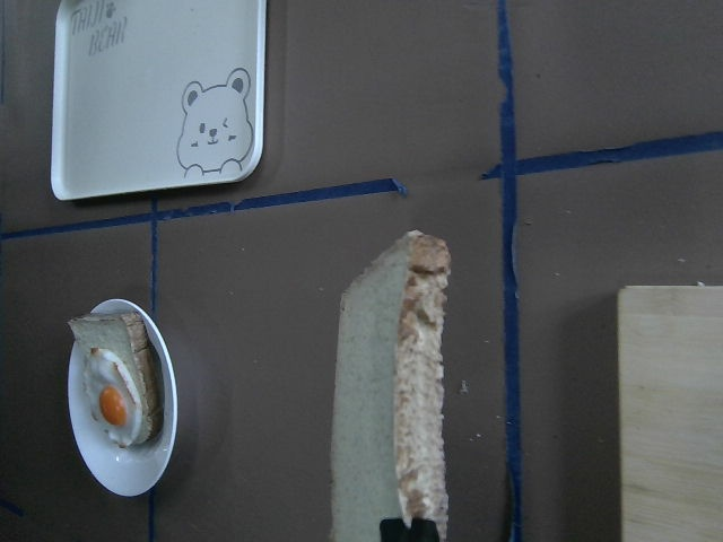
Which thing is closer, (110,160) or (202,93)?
(202,93)

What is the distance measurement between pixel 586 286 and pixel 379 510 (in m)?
0.245

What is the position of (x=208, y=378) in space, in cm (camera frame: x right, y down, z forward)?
(-15.1, 10.7, 51.2)

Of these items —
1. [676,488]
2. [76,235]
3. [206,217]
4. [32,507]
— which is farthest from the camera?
[32,507]

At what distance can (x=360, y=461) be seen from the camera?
13.9 cm

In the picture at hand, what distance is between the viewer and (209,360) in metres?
0.513

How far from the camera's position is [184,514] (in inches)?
20.73

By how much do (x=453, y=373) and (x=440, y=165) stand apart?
0.489 feet

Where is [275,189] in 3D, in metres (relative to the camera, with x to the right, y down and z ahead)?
(-0.079, -0.072, 0.471)

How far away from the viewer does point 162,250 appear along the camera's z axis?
562 mm

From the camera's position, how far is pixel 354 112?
0.424 metres

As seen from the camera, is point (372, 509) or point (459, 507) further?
point (459, 507)

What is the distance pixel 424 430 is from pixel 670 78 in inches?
11.16

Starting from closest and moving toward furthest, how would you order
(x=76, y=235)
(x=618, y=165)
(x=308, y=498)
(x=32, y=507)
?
(x=618, y=165) → (x=308, y=498) → (x=76, y=235) → (x=32, y=507)

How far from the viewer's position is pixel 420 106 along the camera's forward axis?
38.9cm

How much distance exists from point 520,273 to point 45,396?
65.6 centimetres

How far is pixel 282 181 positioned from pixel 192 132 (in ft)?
0.461

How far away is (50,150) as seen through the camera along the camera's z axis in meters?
0.712

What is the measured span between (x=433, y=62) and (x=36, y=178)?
0.618m

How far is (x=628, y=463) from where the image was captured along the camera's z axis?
300 mm

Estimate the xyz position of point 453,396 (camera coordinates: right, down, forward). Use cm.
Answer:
(6.4, 9.0, 36.7)

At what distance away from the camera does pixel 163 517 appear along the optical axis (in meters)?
0.547

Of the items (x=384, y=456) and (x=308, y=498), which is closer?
(x=384, y=456)
